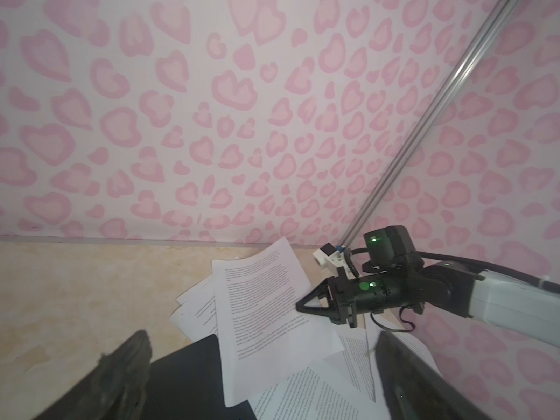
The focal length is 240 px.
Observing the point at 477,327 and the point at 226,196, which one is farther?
the point at 477,327

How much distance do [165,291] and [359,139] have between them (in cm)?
64.1

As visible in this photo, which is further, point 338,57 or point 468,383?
point 468,383

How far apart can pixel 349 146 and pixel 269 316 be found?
1.632 feet

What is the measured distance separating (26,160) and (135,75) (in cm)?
24.1

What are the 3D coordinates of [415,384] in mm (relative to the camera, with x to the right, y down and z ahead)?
(40, 48, 73)

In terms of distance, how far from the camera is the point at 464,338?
67.6cm

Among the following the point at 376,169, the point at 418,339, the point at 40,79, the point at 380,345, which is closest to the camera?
the point at 380,345

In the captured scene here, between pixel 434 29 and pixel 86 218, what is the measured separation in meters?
0.936

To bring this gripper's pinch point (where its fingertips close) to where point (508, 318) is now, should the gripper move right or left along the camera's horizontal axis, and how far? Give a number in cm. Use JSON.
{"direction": "right", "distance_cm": 28.1}

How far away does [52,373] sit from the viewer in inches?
11.74

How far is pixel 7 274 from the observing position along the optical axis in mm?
360

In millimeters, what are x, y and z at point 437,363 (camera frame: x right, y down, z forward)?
(447, 411, 713)

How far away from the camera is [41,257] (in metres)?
0.406

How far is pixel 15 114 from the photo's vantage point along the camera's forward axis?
13.52 inches

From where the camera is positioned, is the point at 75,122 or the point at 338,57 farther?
the point at 338,57

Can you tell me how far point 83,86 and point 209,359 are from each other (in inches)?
19.23

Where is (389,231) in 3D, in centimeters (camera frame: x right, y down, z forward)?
(18.6, 3.5, 42.3)

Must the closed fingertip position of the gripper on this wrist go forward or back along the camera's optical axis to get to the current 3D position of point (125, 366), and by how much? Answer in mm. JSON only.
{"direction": "back", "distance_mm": 20}

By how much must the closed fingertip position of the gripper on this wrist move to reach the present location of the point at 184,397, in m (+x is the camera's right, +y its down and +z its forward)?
(-0.137, 0.217, 0.254)

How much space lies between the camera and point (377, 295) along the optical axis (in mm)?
411

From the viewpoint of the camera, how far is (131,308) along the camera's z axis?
1.350 ft

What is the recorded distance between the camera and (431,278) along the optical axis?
36.2 centimetres

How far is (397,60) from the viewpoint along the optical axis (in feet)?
2.064

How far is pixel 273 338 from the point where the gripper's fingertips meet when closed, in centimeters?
43.3

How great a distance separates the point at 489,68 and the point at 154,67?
0.841 m

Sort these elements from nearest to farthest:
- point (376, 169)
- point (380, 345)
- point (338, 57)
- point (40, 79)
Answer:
point (380, 345) < point (40, 79) < point (338, 57) < point (376, 169)
